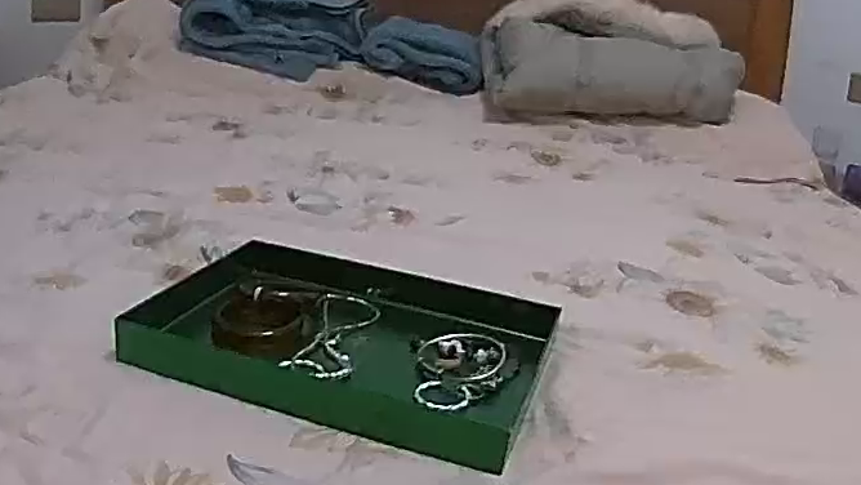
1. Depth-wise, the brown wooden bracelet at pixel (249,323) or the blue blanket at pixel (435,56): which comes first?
The brown wooden bracelet.
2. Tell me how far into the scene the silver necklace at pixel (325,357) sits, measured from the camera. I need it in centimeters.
61.7 centimeters.
